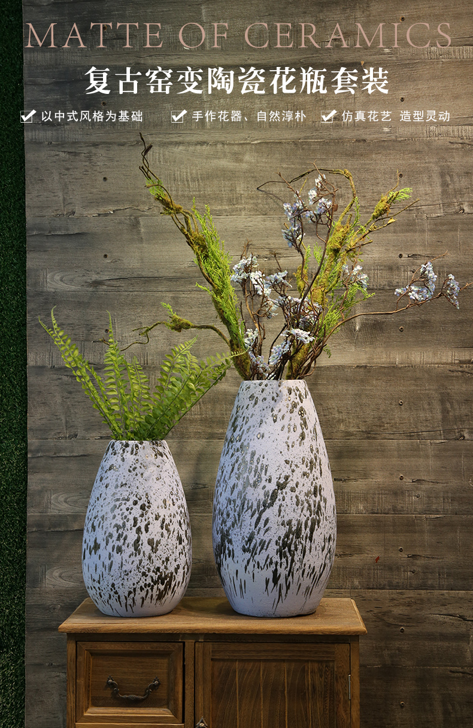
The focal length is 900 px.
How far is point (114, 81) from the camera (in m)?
1.913
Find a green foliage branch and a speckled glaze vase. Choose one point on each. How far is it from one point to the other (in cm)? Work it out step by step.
Green foliage branch: at (208, 265), depth ≈ 166.2 cm
Speckled glaze vase: at (274, 502), depth ≈ 155.1 cm
Difference in the image plane ≈ 43.6 cm
Depth difference = 166.2 − 155.1 = 11.1 cm
Distance = √(difference in the image plane² + depth difference²) = √(43.6² + 11.1²) = 45.0 cm
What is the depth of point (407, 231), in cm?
188.0
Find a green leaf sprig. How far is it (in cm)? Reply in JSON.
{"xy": [136, 389], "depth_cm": 168.1}
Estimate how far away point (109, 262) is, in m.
1.906
